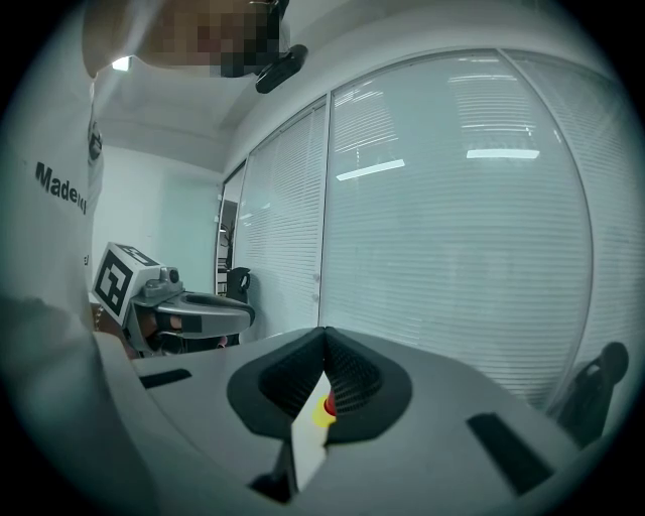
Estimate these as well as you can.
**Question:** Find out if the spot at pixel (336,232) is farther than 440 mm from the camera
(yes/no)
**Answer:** yes

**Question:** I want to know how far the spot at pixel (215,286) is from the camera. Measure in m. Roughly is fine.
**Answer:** 1.89 m

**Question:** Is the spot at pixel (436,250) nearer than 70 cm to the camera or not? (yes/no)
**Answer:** yes

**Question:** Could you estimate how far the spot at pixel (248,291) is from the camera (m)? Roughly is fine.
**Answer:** 1.14 m

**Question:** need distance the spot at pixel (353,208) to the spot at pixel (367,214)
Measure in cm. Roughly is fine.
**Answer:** 7 cm

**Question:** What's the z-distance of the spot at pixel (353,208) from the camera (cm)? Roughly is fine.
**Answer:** 61 cm

